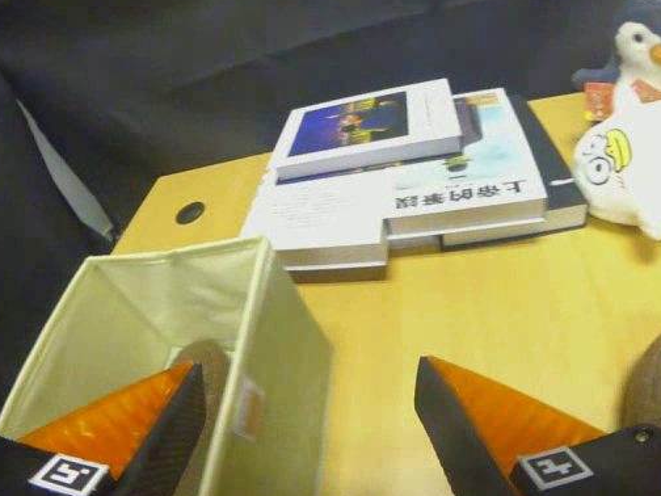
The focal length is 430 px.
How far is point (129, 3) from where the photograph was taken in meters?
0.581

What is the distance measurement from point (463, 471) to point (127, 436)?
89 mm

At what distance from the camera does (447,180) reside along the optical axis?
42.7 centimetres

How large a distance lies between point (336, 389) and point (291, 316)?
11.8 centimetres

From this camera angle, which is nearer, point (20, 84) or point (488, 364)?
point (488, 364)

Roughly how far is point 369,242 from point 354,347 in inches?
4.59

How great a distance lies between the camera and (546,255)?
1.313ft

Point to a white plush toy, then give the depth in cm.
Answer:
(659,165), 31.7 cm

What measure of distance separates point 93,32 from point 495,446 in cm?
88.8

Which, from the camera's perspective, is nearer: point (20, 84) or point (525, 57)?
point (525, 57)

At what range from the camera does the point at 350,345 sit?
407mm

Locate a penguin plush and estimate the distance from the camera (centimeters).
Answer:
(649, 51), 32.8 centimeters

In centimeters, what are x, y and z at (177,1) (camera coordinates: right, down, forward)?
(-25.9, -47.4, 58.4)

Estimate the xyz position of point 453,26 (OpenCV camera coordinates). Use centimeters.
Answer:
(20.7, -40.5, 59.3)

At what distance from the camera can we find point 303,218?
0.452 metres

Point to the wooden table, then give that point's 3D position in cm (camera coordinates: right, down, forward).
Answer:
[586,289], at (24.5, 5.2, 36.0)

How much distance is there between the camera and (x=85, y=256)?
95.2 centimetres

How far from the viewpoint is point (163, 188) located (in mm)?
792

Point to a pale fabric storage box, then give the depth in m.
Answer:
[193, 331], 0.412 m

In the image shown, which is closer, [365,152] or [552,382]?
[552,382]

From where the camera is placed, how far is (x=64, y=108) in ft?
2.514
